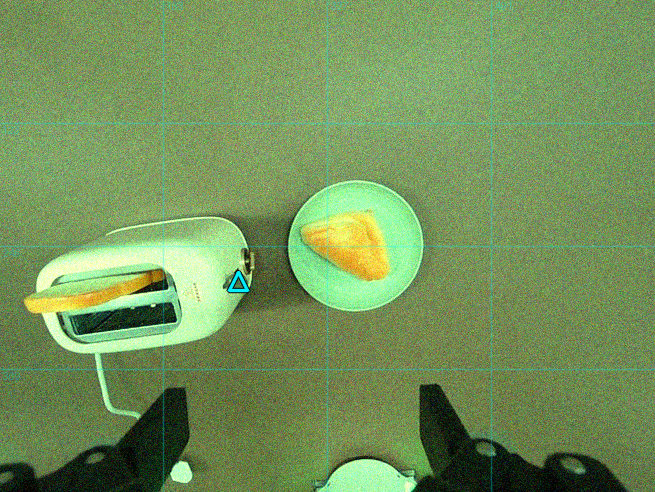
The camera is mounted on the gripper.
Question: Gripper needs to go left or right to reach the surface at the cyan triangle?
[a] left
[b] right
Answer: [a]

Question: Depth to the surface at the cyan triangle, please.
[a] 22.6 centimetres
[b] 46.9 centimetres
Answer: [b]

